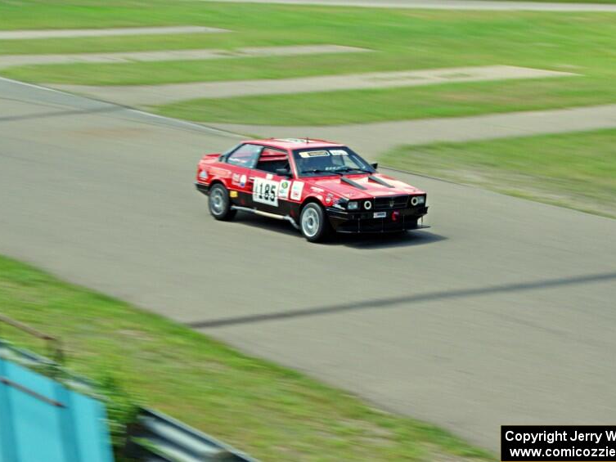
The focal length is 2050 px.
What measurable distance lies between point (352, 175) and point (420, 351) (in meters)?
10.4

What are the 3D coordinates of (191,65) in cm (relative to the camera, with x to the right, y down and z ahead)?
(-405, -579, 7162)

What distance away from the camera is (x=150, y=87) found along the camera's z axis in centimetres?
6171

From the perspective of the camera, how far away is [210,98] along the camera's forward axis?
191ft

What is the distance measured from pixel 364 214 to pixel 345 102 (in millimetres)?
30367

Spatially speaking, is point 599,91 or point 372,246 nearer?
point 372,246

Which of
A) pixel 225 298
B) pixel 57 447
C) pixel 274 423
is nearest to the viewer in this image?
pixel 57 447

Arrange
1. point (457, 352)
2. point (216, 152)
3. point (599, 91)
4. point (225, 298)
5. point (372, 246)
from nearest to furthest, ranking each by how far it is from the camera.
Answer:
point (457, 352) < point (225, 298) < point (372, 246) < point (216, 152) < point (599, 91)

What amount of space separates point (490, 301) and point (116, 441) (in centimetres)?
1153

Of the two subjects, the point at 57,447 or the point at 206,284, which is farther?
the point at 206,284

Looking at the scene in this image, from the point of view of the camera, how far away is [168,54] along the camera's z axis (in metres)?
76.9

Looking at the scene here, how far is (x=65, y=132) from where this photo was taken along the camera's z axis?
153 ft

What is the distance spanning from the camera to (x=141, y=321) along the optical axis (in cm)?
2112

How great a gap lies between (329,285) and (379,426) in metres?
8.53

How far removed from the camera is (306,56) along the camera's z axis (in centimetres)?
7812

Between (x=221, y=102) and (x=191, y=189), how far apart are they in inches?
820

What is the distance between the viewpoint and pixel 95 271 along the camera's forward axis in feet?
83.5

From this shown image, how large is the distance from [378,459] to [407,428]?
144 centimetres

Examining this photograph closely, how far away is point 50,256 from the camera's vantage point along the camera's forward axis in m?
26.9

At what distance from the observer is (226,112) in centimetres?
5375

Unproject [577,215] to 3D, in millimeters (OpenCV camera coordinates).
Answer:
(4363, -252, 33320)

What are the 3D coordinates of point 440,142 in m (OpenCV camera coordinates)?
(3.02, -2.01, 46.76)

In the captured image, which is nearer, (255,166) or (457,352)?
(457,352)
